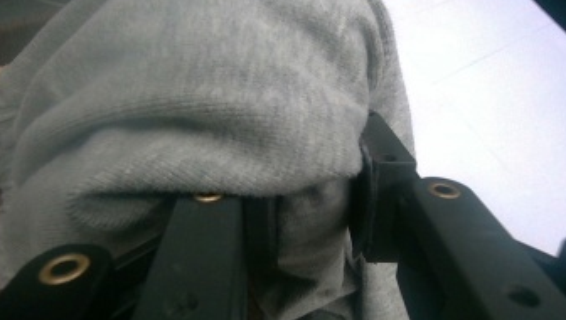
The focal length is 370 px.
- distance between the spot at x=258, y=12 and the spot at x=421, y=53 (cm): 42.3
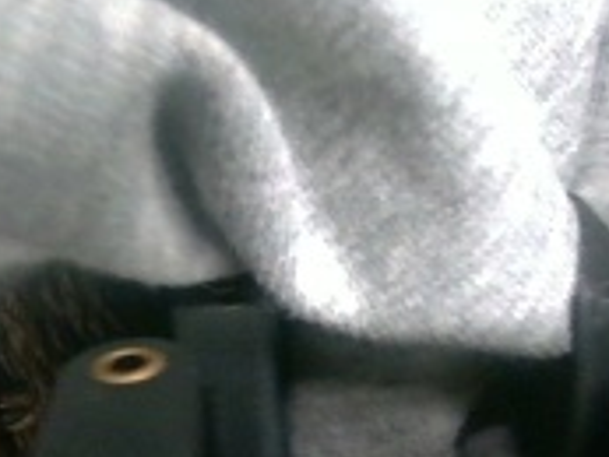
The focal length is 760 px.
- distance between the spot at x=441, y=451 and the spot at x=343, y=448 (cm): 1.3
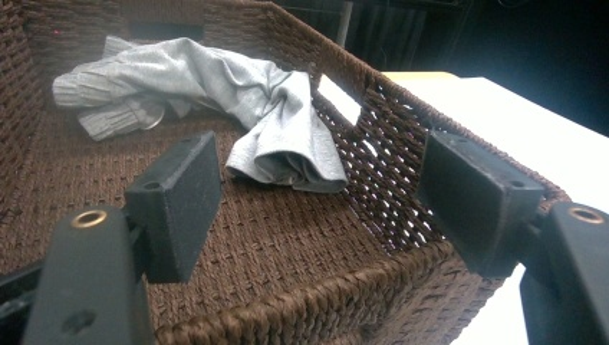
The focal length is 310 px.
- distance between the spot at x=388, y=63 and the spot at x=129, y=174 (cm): 197.7
